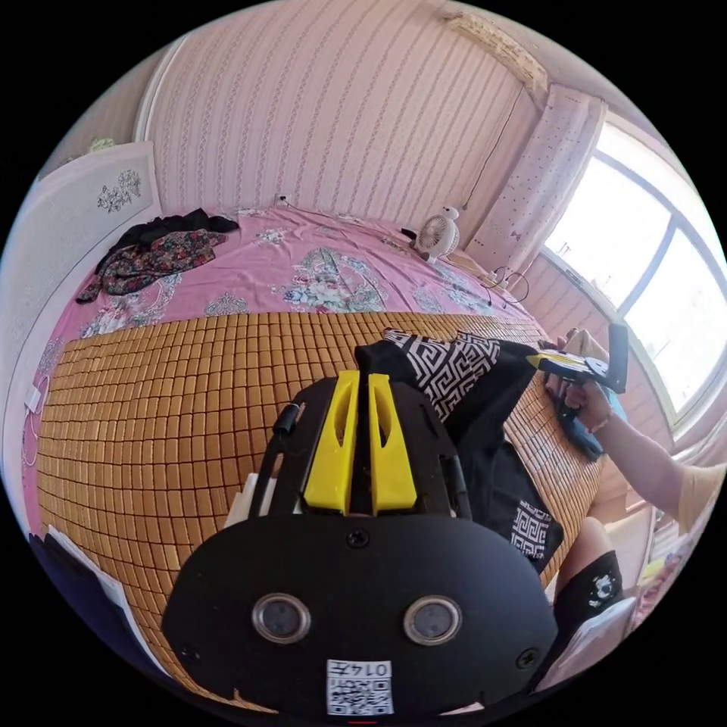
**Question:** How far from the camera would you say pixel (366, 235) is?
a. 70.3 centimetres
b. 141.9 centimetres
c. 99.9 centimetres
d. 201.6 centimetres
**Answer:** c

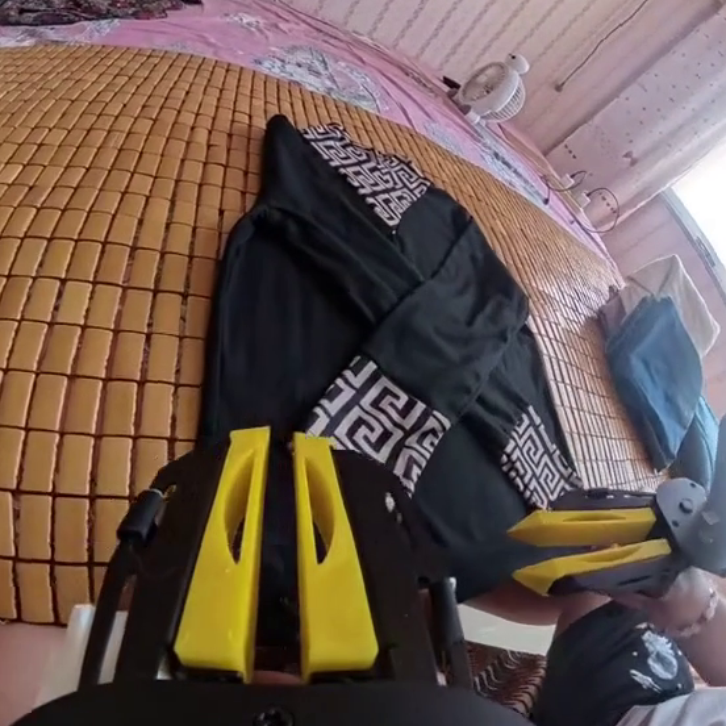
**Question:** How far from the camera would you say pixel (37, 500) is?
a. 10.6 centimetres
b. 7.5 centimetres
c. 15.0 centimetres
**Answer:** c

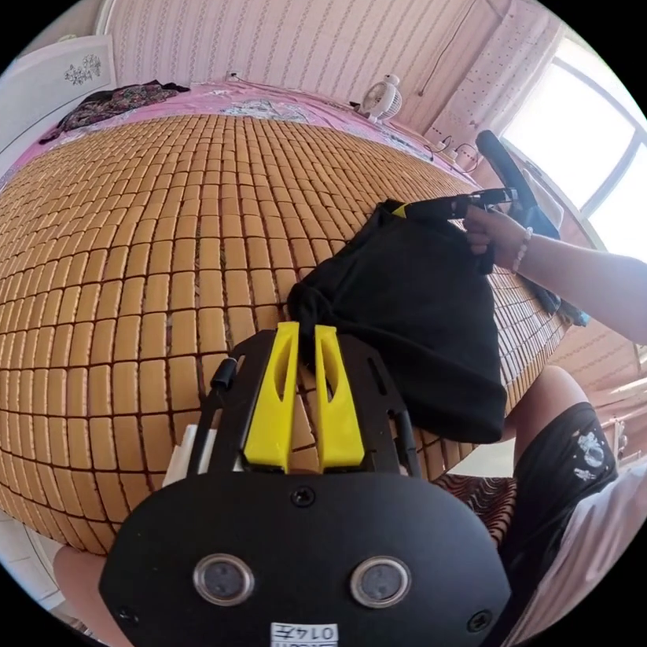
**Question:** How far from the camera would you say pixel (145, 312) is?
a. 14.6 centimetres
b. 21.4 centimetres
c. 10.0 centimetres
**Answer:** a

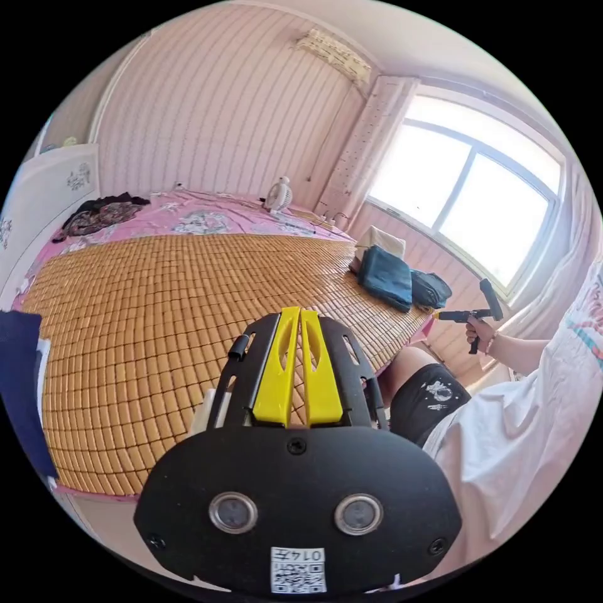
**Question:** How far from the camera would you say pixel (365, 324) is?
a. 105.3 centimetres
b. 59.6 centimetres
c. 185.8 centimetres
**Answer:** b

